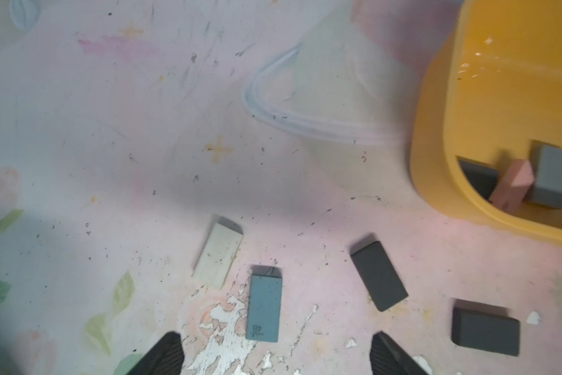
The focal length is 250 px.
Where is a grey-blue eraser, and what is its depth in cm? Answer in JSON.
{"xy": [267, 286], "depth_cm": 19.2}
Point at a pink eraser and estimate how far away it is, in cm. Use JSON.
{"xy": [513, 185], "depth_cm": 18.7}
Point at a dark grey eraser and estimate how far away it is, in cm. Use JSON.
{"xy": [486, 331], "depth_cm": 18.6}
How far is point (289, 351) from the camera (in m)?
0.19
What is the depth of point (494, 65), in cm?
21.7
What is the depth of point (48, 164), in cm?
21.6
